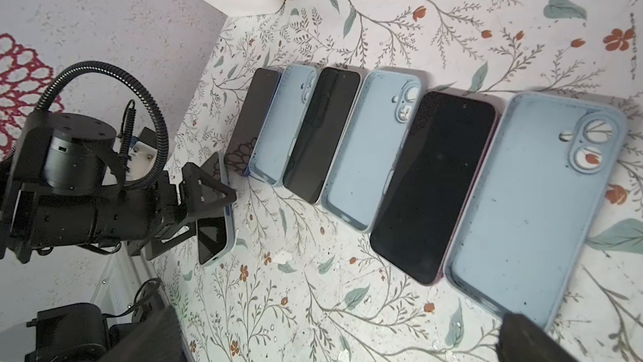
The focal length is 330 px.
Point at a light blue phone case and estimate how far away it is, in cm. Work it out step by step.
Pixel: (535, 201)
Opposite edges: (491, 311), (575, 99)
Apparent size = √((575 − 491)² + (311 − 99)²) = 228 px
True size ≈ 15.1 cm
Distance = focal length × true size / apparent size = 330 × 15.1 / 228 = 21.9 cm
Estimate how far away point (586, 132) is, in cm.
22.7
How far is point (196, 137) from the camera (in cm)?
59.7
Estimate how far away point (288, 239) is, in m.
0.383
